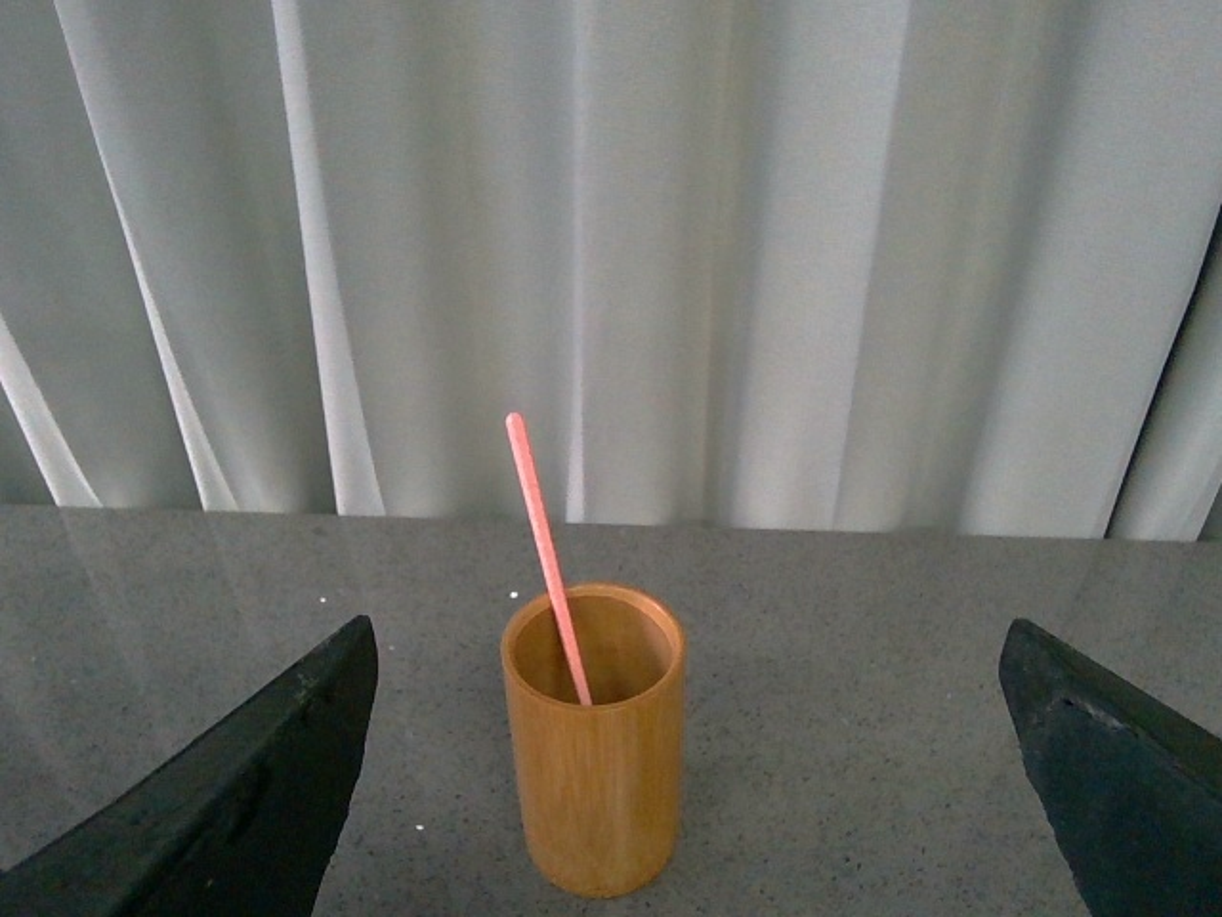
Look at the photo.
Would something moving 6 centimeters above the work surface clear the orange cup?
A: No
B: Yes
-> A
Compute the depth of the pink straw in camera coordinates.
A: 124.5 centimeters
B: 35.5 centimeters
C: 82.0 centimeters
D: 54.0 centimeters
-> B
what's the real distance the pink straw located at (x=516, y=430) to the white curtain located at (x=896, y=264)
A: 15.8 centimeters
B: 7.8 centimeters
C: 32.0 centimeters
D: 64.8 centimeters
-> C
